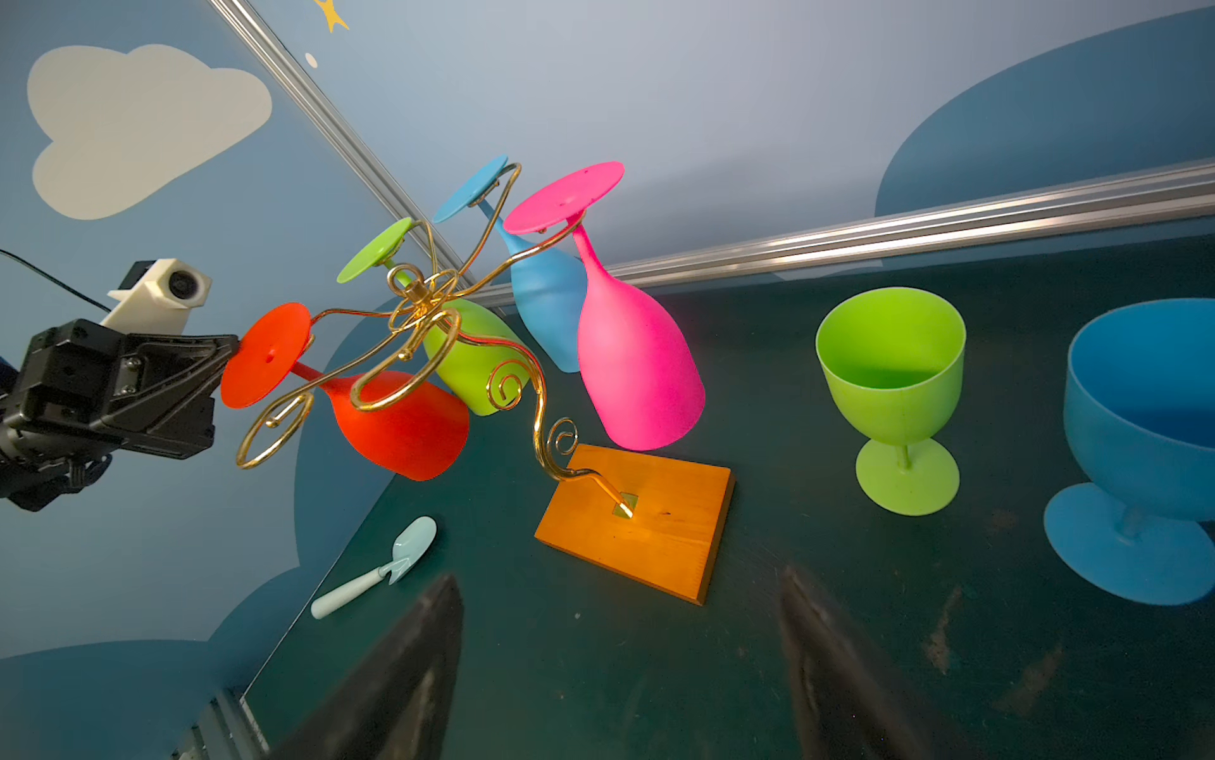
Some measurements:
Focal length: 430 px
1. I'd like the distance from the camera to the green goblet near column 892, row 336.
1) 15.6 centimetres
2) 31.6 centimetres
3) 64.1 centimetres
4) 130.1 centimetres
2
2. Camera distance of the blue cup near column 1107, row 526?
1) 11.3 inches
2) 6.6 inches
1
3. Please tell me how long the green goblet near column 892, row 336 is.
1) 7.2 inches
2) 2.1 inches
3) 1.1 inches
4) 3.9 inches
1
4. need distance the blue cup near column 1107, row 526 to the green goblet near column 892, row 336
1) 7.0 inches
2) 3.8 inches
1
